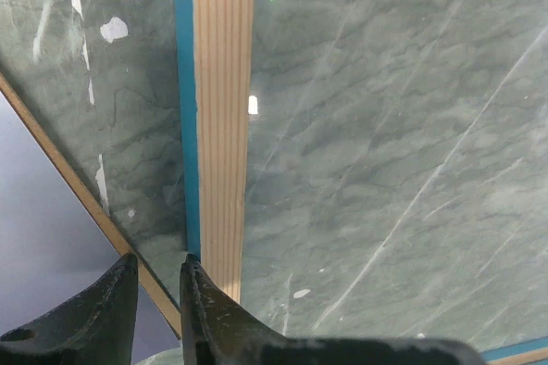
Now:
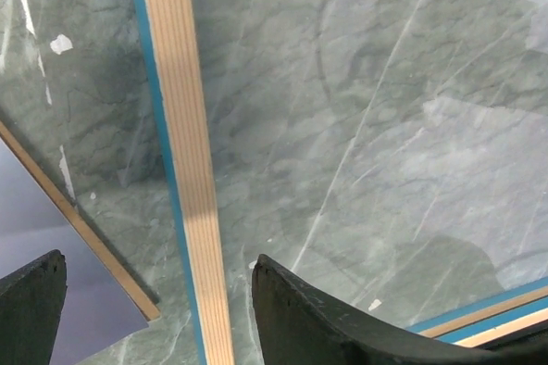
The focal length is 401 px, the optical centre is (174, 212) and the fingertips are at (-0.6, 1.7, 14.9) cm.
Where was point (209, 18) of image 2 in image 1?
[304, 9]
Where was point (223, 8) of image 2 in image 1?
out of view
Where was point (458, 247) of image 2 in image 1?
[521, 286]
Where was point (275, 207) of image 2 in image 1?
[335, 236]
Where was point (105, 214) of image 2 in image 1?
[143, 234]
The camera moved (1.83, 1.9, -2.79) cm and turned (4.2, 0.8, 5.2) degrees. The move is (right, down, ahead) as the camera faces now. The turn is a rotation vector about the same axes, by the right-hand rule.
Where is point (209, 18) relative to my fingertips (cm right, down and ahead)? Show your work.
Match in image 1: (304, 9)
Lens distortion: small
Without the rotation = (304, 9) rotated by (-4.2, -0.8, -5.2) degrees = (277, 35)
Parallax in x = 277 − 209 = 68 px
Pixels from centre = 277 − 174 = 103 px
Depth = (focal length × move right − pixels from centre × move ahead) / parallax = (401 × 1.83 − 103 × (-2.79)) / 68 = (733.83 − (-287.37)) / 68 = 1021.2 / 68 = 15.0 cm
Right of the camera = (x − centre x) × depth / focal length = (209 − 174) × 15.0 / 401 = 1.3 cm
Down from the camera = (y − centre y) × depth / focal length = (18 − 212) × 15.0 / 401 = -7.3 cm
From the fingertips = (right, down, depth) − fingertips = (1.3, -7.3, 15.0) − (-0.6, 1.7, 14.9) = (1.9, -9.0, 0.1) cm
Between the fingers? no
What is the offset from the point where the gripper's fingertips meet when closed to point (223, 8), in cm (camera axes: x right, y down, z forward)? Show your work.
Match in image 1: out of view, so can't triangulate
Depth by eye ≈ 14.8 cm
Right of the camera = (x − centre x) × depth / focal length = (223 − 174) × 14.8 / 401 = 1.8 cm
Down from the camera = (y − centre y) × depth / focal length = (8 − 212) × 14.8 / 401 = -7.5 cm
From the fingertips = (right, down, depth) − fingertips = (1.8, -7.5, 14.8) − (-0.6, 1.7, 14.9) = (2.4, -9.2, -0.1) cm
Between the fingers? no
